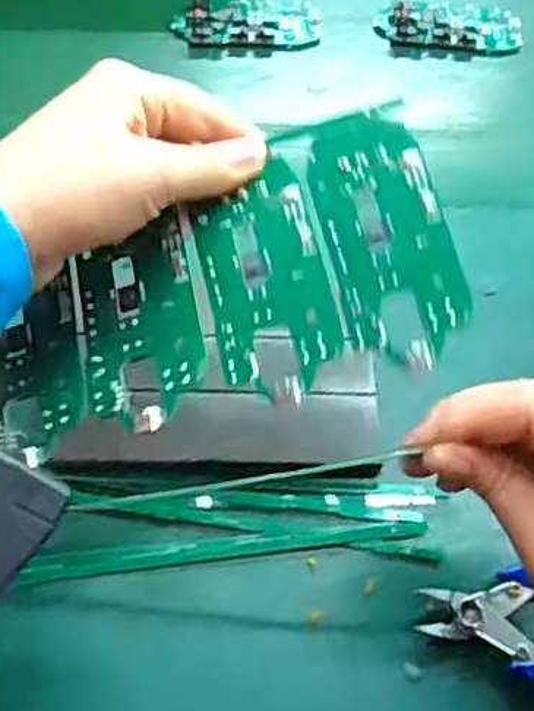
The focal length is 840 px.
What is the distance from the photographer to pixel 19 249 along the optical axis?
265mm

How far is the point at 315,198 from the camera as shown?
319 millimetres

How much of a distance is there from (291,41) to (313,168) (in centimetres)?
25.9

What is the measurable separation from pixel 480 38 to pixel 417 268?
0.311 metres

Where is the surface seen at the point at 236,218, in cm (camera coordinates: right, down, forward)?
(-1.2, -5.3, 32.2)

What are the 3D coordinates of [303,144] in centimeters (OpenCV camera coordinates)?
(1.4, -8.3, 32.3)

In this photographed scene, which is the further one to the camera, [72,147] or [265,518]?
[265,518]

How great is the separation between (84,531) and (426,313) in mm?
172

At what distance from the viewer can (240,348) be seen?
310mm

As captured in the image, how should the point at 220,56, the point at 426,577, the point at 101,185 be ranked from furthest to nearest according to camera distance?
1. the point at 220,56
2. the point at 426,577
3. the point at 101,185

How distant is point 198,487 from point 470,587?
125mm

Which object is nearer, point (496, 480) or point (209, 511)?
point (496, 480)

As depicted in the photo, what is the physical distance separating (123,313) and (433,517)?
0.551 feet

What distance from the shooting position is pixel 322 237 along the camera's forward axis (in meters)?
0.316

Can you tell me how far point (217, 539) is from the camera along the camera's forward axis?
0.370 metres

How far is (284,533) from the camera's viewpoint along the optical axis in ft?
1.228

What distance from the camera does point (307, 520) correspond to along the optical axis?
0.380m

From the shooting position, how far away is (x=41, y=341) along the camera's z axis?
0.321 metres

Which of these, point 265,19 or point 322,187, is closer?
point 322,187

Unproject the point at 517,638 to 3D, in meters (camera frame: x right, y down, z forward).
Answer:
(0.101, 0.114, 0.352)

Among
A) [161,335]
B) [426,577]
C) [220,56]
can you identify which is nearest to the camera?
[161,335]

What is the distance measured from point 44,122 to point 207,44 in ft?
0.932

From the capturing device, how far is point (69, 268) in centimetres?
32.9
